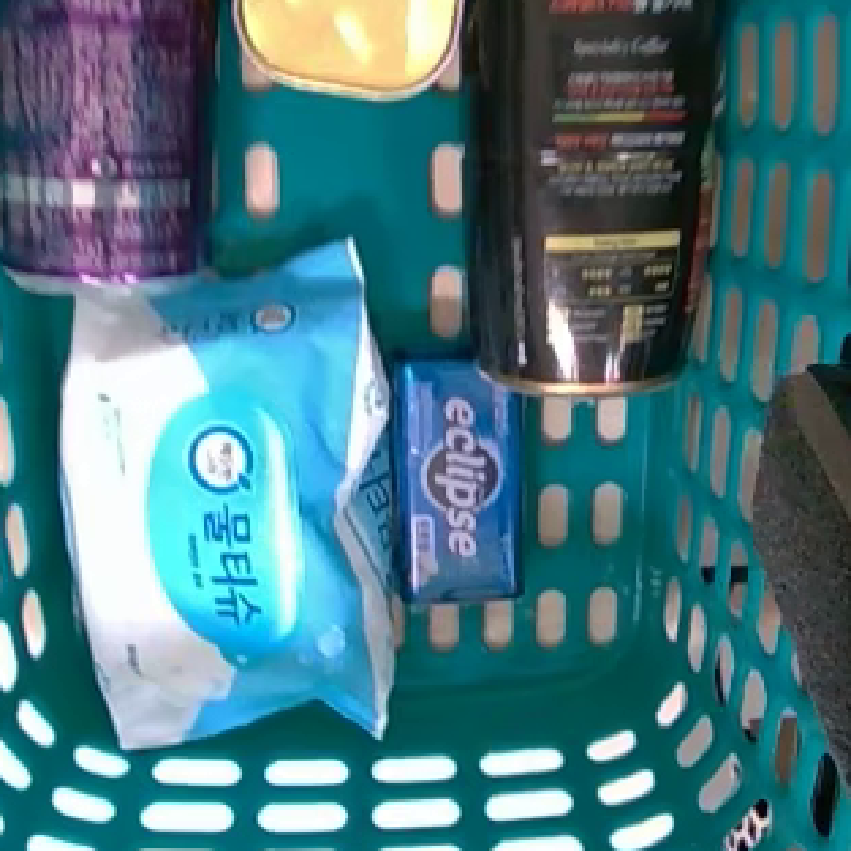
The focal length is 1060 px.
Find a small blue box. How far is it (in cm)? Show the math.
Location: (458, 422)
Edges: (458, 362), (458, 599)
Apparent size = 599 - 362 = 237 px
True size ≈ 7.4 cm
Depth = focal length × true size / apparent size = 1060 × 7.4 / 237 = 33.1 cm
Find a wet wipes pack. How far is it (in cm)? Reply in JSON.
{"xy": [221, 401], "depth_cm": 29.2}
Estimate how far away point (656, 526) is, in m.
0.341
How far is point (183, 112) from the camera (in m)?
0.273
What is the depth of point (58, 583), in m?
0.334
